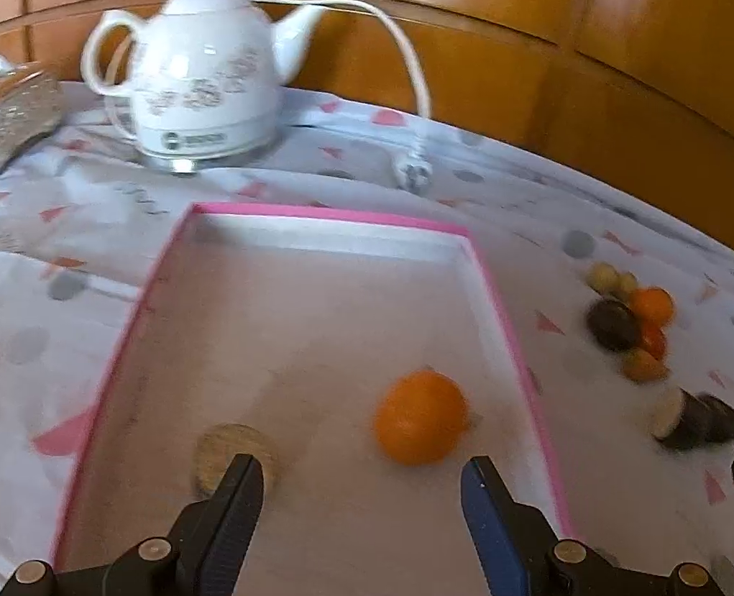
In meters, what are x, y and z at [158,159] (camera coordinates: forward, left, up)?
(0.366, 0.192, 0.134)

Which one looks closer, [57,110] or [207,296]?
[207,296]

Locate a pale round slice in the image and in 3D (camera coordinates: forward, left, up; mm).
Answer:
[216,451], at (151, 56, -56)

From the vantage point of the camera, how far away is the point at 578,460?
20.4 centimetres

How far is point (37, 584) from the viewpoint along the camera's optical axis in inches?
1.96

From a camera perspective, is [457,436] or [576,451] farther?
[576,451]

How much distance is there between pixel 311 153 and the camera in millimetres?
421

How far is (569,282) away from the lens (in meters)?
0.33

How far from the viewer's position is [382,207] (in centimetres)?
33.9

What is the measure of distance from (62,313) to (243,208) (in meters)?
0.14

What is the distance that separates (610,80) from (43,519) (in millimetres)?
606

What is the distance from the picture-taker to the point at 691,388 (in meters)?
0.27

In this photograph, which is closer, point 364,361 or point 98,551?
point 98,551

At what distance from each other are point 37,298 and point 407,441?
24.6 cm

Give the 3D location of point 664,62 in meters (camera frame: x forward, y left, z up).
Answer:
(0.365, -0.335, 0.279)

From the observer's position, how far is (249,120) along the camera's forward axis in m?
0.37

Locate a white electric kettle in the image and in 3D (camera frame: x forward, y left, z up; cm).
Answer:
(199, 76), at (31.7, 13.7, 18.8)

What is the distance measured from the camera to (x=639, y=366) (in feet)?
0.84

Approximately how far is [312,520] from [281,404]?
5.9 cm

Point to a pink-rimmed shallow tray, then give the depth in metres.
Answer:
(497,306), 0.235 metres
